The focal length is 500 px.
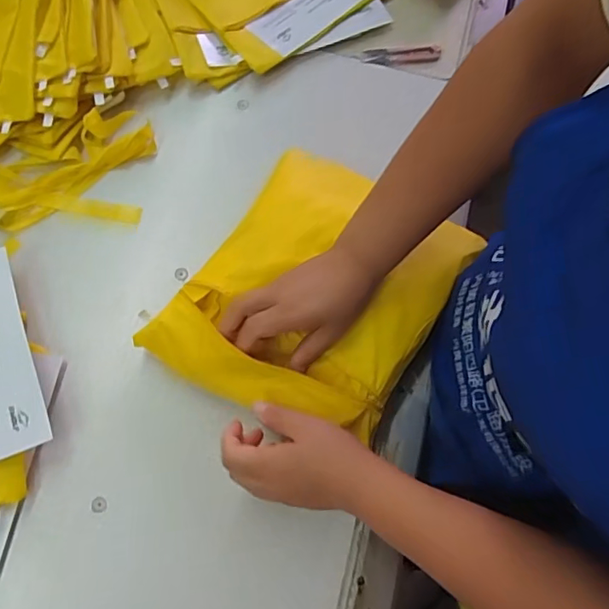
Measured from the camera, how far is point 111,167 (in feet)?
1.905

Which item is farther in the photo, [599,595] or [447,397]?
[447,397]

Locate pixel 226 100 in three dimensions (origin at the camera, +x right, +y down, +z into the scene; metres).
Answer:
(-0.101, -0.259, 0.642)

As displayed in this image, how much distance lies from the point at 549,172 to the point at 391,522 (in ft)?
0.827

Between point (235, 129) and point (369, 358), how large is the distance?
13.58 inches

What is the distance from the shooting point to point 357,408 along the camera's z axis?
1.484 ft

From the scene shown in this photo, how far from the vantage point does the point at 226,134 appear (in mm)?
628

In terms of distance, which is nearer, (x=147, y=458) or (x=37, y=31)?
(x=147, y=458)

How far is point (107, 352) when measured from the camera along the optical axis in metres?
0.513

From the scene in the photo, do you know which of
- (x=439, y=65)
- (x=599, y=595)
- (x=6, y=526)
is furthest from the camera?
(x=439, y=65)

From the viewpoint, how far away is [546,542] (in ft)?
1.111

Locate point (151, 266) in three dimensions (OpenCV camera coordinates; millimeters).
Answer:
(-173, -42, 553)

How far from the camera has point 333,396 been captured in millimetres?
453

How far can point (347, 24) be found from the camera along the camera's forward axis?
0.696 m

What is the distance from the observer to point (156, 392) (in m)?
0.506

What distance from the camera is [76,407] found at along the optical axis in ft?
1.588

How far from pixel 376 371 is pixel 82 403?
0.958ft

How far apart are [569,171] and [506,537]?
0.769 feet

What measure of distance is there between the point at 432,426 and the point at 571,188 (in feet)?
1.026

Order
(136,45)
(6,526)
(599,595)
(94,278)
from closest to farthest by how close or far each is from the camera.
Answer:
1. (599,595)
2. (6,526)
3. (94,278)
4. (136,45)

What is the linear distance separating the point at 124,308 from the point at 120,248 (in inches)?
2.77

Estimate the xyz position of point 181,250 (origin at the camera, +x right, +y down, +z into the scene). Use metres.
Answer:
(-0.142, -0.061, 0.567)

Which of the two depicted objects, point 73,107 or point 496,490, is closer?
point 496,490
